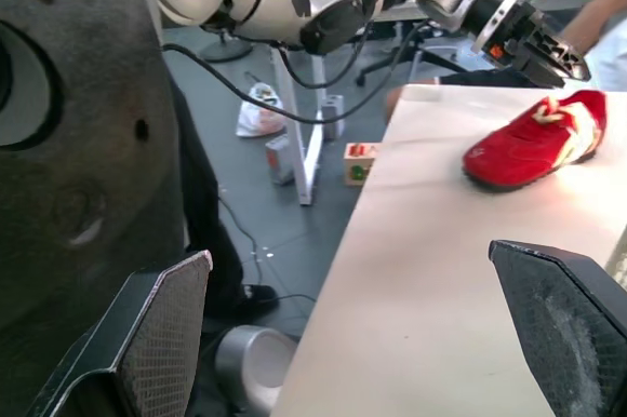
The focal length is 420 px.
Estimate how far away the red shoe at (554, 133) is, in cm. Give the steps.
Real size ≈ 15.2 cm
Opposite edges: (464, 171), (606, 112)
Apparent size = √((606 − 464)² + (171 − 112)²) = 154 px
Depth = focal length × real size / apparent size = 420 × 15.2 / 154 = 41.5 cm
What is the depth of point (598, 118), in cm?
41.4
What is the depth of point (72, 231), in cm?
19.6
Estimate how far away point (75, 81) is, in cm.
17.9
